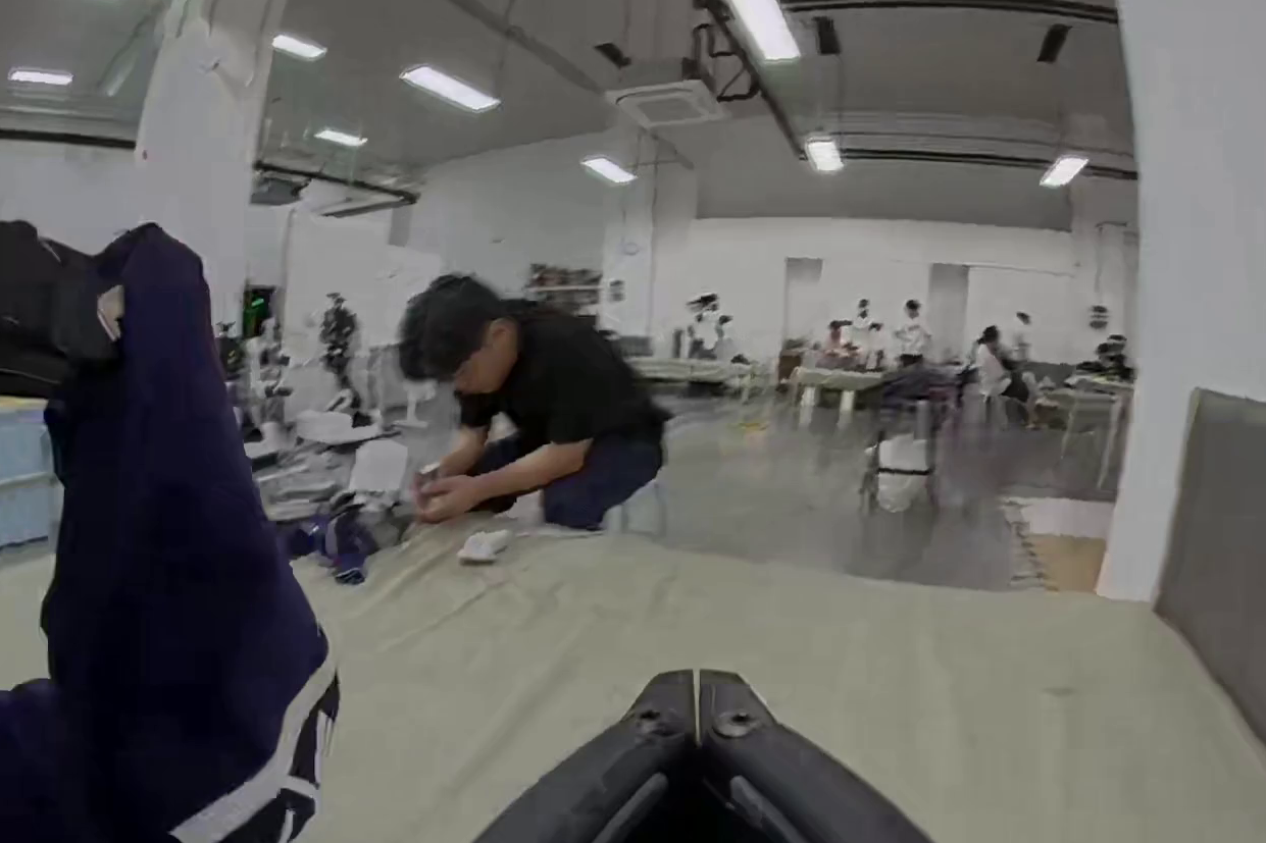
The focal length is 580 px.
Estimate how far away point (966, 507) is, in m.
3.17
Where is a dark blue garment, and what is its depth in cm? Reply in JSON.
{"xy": [622, 464], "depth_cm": 143.9}
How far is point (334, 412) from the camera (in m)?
3.69
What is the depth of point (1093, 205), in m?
6.96
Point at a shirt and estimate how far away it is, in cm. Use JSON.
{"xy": [568, 387], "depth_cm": 129.0}
